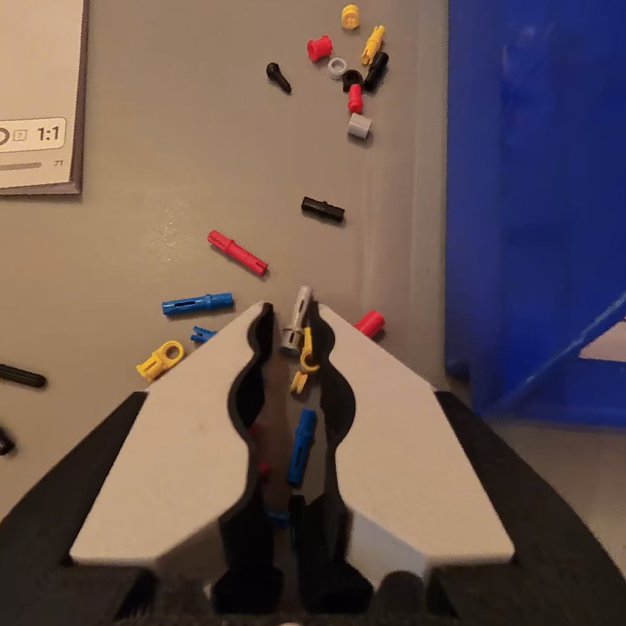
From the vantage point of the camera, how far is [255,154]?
0.17m

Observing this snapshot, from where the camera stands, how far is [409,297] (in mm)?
162

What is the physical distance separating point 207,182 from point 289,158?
3.3cm

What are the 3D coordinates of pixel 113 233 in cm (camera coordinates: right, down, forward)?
(-7.3, -2.8, 15.7)

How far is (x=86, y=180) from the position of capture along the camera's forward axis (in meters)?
0.16

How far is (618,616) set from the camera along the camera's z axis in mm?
54

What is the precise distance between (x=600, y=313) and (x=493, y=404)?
0.04m

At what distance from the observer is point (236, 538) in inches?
2.66

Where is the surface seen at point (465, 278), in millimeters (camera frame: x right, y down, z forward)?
(47, -10, 141)

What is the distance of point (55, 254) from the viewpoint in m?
0.15

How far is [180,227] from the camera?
160 millimetres

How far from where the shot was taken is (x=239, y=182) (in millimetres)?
168

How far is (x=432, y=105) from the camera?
188 millimetres

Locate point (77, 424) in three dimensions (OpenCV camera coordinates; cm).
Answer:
(-7.8, 3.7, 13.6)
